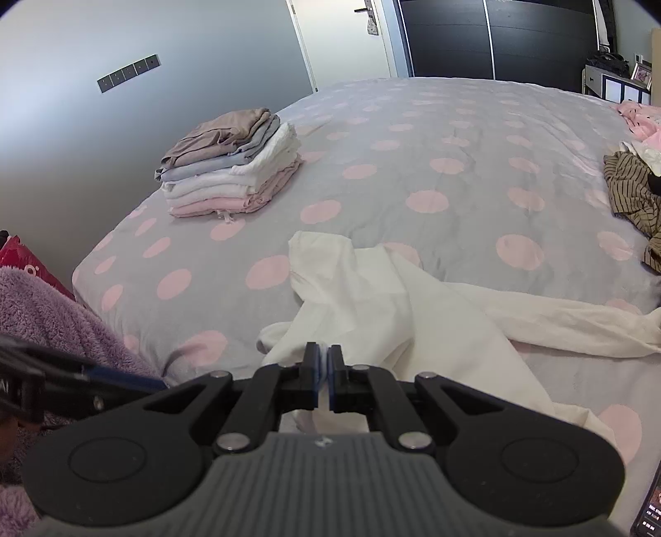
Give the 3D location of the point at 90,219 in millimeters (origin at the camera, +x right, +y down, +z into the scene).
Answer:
(-1315, -327, 1325)

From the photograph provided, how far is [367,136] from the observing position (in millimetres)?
763

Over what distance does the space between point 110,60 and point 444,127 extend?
5.786 feet

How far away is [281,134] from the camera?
57.7 centimetres

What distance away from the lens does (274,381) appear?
8.6 cm

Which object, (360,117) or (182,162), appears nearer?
(182,162)

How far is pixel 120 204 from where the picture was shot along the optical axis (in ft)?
4.811

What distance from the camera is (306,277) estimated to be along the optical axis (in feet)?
1.206

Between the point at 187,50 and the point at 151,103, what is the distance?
1.505 ft

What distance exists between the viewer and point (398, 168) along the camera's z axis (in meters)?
0.587

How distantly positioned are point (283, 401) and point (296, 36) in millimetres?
3041

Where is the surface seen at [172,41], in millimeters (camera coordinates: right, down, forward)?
(-974, -1492, 1329)

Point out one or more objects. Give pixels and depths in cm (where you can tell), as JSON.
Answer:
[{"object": "purple fleece sleeve", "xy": [54, 314]}, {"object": "white long-sleeved garment", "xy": [372, 298], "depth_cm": 26.4}, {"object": "phone", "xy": [651, 512]}]

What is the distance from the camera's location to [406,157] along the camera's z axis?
0.617 metres

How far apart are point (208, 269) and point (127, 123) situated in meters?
1.543

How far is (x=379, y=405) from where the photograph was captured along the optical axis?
0.073 m

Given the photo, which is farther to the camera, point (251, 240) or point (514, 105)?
point (514, 105)

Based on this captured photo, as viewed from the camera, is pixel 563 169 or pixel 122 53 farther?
pixel 122 53
